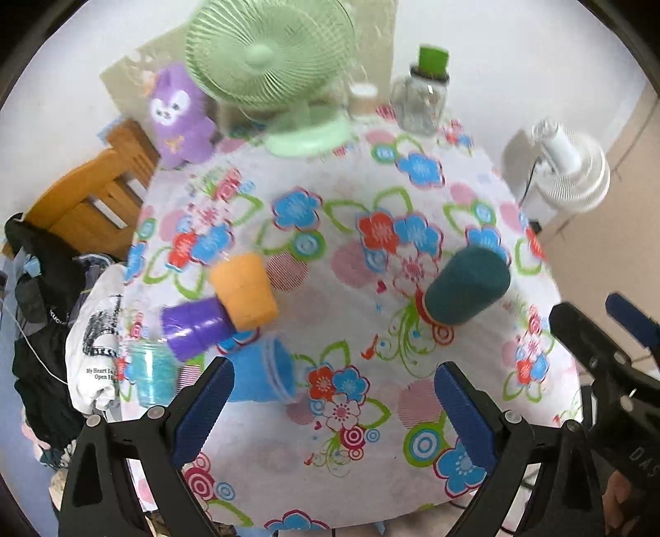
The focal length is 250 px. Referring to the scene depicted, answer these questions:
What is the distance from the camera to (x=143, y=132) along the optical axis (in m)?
0.377

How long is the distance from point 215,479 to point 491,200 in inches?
23.44

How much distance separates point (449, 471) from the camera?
224 millimetres

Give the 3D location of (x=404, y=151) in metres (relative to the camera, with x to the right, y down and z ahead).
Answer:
(0.133, -0.248, 0.403)

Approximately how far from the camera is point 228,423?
0.849 ft

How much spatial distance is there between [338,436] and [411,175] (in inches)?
15.71

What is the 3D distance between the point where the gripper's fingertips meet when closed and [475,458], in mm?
88

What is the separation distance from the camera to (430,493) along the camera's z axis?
0.216m

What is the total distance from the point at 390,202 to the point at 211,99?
0.421 m

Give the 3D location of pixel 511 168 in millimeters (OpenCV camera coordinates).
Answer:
(667, -445, 693)

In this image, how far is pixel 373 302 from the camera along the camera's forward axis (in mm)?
306

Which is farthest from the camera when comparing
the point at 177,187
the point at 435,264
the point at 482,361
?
the point at 177,187

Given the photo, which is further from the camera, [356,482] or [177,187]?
[177,187]

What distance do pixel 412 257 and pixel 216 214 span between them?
1.011 ft

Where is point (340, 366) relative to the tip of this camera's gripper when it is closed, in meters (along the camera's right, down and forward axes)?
(0.010, 0.055, 0.151)

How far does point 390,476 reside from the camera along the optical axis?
23.0cm

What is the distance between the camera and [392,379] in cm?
27.3

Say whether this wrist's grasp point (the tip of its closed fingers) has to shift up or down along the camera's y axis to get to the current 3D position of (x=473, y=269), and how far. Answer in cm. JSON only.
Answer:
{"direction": "up", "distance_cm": 5.1}

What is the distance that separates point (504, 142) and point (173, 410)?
954 millimetres

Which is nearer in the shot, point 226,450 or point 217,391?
point 217,391

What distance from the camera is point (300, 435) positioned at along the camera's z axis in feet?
0.832

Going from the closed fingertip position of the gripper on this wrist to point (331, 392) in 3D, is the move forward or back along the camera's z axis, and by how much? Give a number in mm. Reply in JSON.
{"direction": "forward", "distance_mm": 141}

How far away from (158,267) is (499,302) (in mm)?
520

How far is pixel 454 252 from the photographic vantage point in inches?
12.84

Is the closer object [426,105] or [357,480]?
[357,480]

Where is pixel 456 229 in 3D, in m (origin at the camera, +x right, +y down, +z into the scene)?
(0.186, -0.087, 0.339)

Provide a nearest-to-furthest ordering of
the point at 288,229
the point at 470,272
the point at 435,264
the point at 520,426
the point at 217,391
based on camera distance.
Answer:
the point at 520,426 → the point at 217,391 → the point at 470,272 → the point at 435,264 → the point at 288,229
